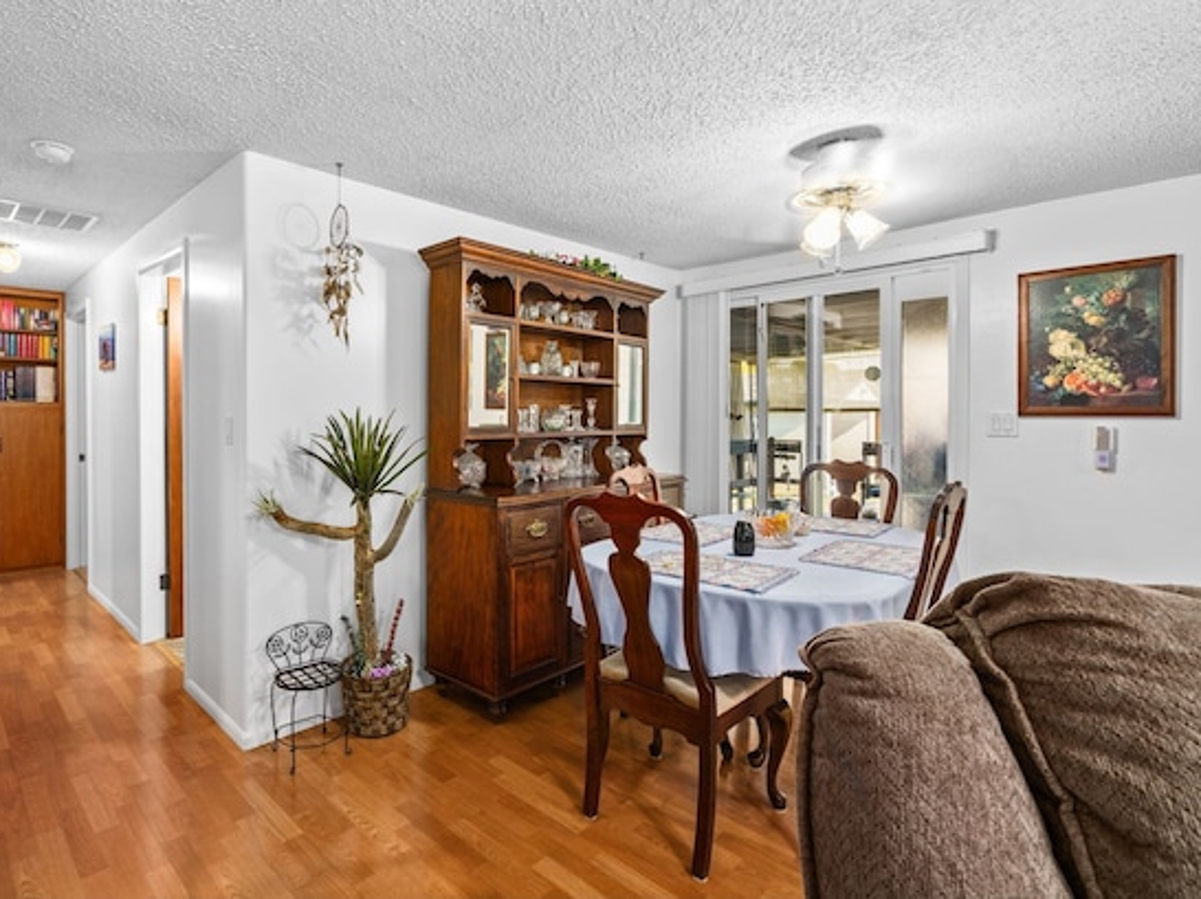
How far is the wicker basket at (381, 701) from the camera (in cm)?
269.3
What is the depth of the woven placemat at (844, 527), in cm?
293.1
